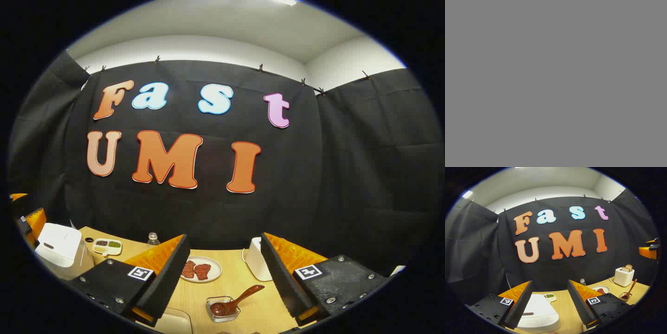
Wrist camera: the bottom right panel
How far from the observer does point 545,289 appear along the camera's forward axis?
765mm

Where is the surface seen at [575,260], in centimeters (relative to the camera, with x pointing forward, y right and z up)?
(70.5, 19.1, -10.3)

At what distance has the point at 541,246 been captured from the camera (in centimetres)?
76.1

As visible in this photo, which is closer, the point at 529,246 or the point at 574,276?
the point at 574,276

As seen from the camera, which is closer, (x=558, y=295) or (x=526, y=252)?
(x=558, y=295)

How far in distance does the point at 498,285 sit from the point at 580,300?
3.400 ft

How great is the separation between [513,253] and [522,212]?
642 mm

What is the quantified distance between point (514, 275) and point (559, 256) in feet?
2.324

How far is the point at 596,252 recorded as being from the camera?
2.228ft

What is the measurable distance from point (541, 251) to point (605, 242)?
0.696 meters

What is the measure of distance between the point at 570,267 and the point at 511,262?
2.518 feet

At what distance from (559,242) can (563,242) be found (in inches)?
1.62

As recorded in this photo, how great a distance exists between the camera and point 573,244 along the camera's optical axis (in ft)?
2.312

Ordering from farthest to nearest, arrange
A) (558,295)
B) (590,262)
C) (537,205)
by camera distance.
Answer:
(537,205) → (590,262) → (558,295)

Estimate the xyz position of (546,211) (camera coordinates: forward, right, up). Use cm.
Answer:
(75.5, -9.6, 51.8)

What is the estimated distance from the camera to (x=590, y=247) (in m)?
0.687

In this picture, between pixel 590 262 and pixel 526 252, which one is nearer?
pixel 590 262

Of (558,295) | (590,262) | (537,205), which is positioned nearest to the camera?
(558,295)

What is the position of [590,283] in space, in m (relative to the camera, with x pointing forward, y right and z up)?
(0.677, 0.394, -0.409)

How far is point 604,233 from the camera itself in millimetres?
673

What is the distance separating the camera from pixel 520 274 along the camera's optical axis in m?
0.856

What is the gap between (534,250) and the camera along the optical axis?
782 mm

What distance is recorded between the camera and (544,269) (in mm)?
757
